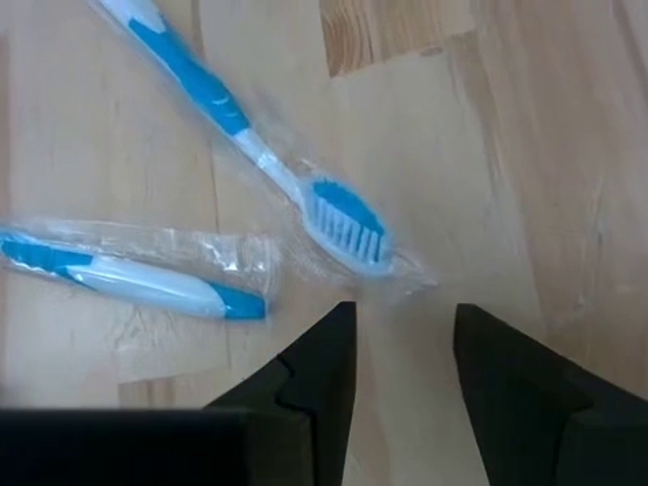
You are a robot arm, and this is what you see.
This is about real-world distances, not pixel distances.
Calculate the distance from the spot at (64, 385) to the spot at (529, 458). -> Estimated: 15.1 cm.
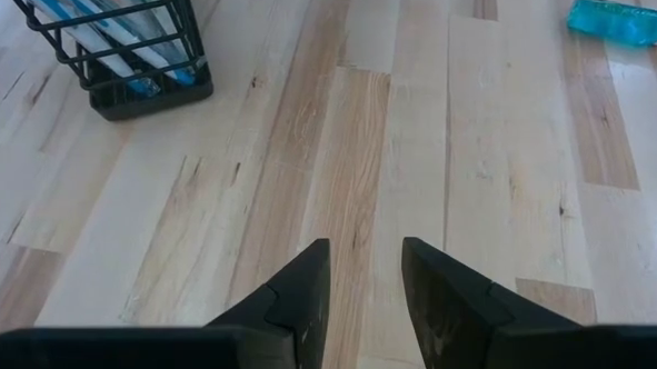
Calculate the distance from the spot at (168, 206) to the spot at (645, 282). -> Estimated: 29.5 cm.
